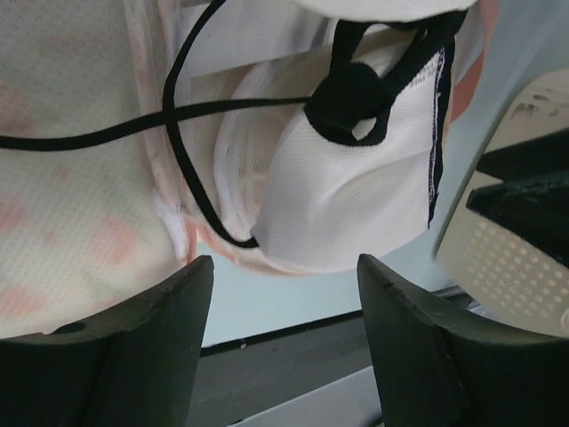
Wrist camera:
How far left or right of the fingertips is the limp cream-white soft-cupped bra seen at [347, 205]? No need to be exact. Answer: right: 32 mm
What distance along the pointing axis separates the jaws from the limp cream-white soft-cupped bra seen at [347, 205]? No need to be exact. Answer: approximately 31 mm
